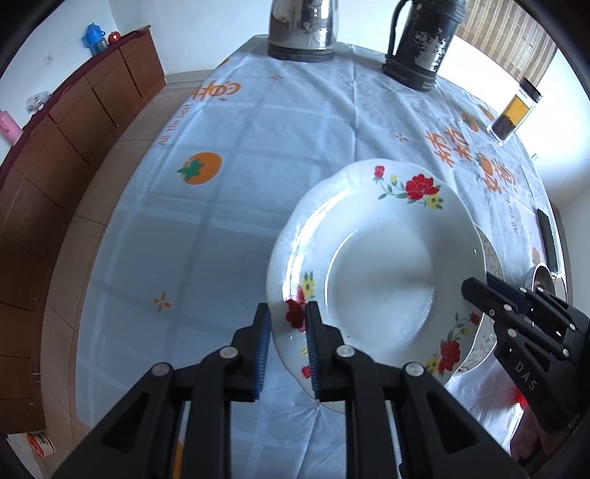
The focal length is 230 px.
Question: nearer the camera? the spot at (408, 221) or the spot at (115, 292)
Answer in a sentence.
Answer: Between the spot at (408, 221) and the spot at (115, 292), the one more in the foreground is the spot at (408, 221).

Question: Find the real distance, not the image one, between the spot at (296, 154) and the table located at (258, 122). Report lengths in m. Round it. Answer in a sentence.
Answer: In the real scene, the spot at (296, 154) and the table located at (258, 122) are separated by 0.08 meters, point to point.

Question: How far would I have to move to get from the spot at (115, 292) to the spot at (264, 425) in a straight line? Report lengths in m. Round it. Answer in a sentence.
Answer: From the spot at (115, 292) to the spot at (264, 425) it is 0.21 meters.

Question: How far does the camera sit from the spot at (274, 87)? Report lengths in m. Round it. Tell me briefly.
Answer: The scene depth at the spot at (274, 87) is 0.31 meters.

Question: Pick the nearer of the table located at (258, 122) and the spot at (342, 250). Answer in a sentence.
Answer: Depth-wise, of the table located at (258, 122) and the spot at (342, 250), the nearer is the spot at (342, 250).

